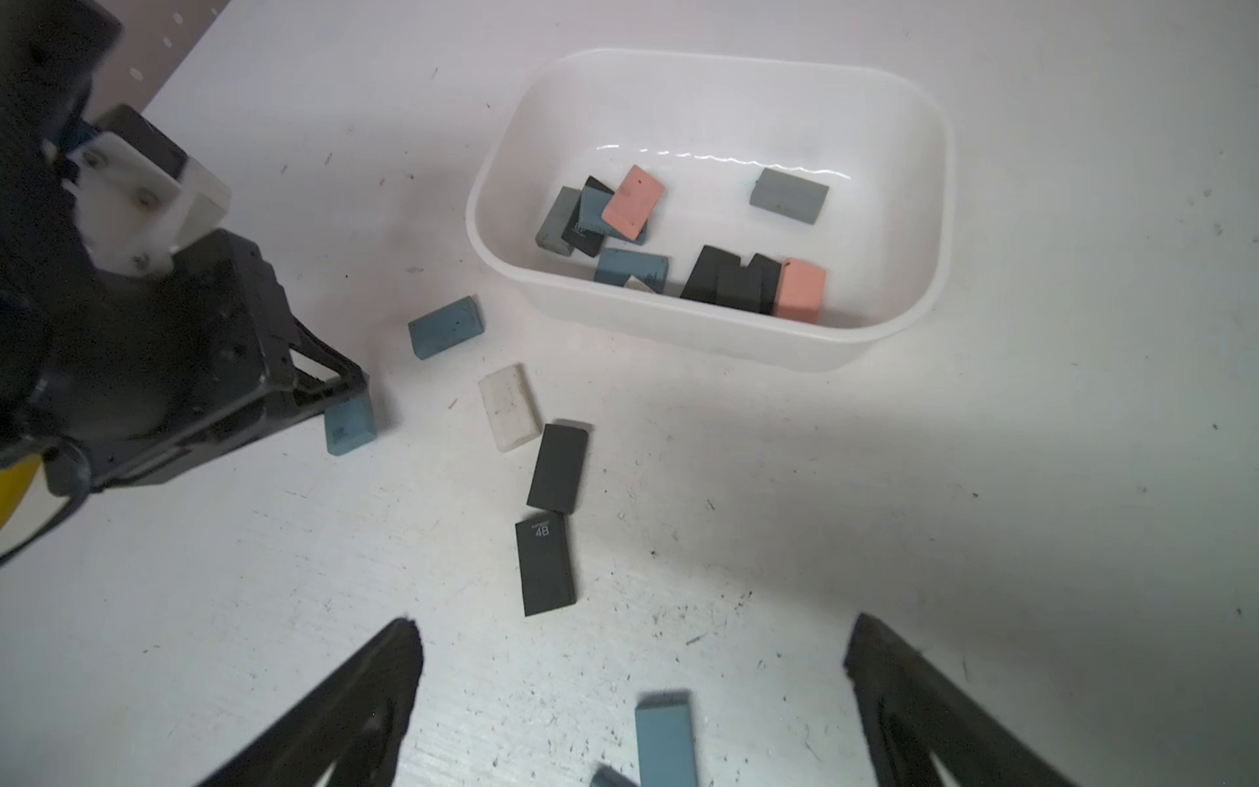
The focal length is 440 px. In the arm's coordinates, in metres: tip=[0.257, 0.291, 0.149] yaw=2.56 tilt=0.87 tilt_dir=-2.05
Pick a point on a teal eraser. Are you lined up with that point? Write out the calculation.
Teal eraser: at (347, 419)
Where the gripper would land, going straight down: (666, 612)
Error right in the image ≈ -0.189 m
Error up in the image ≈ 0.097 m
Image right, in the arm's axes = (cos(yaw), sin(yaw)) = (cos(2.56), sin(2.56)) = (-0.836, 0.549)
Image up, in the arm's axes = (-sin(yaw), cos(yaw)) = (-0.549, -0.836)
Move = error right × image right + error up × image up = -0.189 × (-0.836, 0.549) + 0.097 × (-0.549, -0.836) = (0.105, -0.185) m
Target = tip + move = (0.257, 0.291) + (0.105, -0.185) = (0.362, 0.106) m
Distance to move = √(0.105² + (-0.185)²) = 0.213 m
Lined up (within 0.02 m)? 0.213 ≥ 0.02, so no
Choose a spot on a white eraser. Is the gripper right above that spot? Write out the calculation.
White eraser: at (505, 395)
Where the gripper would land, going straight down: (666, 612)
Error right in the image ≈ -0.094 m
Error up in the image ≈ 0.110 m
Image right, in the arm's axes = (cos(yaw), sin(yaw)) = (cos(2.56), sin(2.56)) = (-0.836, 0.549)
Image up, in the arm's axes = (-sin(yaw), cos(yaw)) = (-0.549, -0.836)
Move = error right × image right + error up × image up = -0.094 × (-0.836, 0.549) + 0.110 × (-0.549, -0.836) = (0.018, -0.144) m
Target = tip + move = (0.257, 0.291) + (0.018, -0.144) = (0.275, 0.147) m
Distance to move = √(0.018² + (-0.144)²) = 0.145 m
Lined up (within 0.02 m)? 0.145 ≥ 0.02, so no
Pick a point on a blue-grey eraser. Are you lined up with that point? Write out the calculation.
Blue-grey eraser: at (448, 326)
Where the gripper would land, going straight down: (666, 612)
Error right in the image ≈ -0.138 m
Error up in the image ≈ 0.157 m
Image right, in the arm's axes = (cos(yaw), sin(yaw)) = (cos(2.56), sin(2.56)) = (-0.836, 0.549)
Image up, in the arm's axes = (-sin(yaw), cos(yaw)) = (-0.549, -0.836)
Move = error right × image right + error up × image up = -0.138 × (-0.836, 0.549) + 0.157 × (-0.549, -0.836) = (0.029, -0.207) m
Target = tip + move = (0.257, 0.291) + (0.029, -0.207) = (0.286, 0.084) m
Distance to move = √(0.029² + (-0.207)²) = 0.209 m
Lined up (within 0.02 m)? 0.209 ≥ 0.02, so no
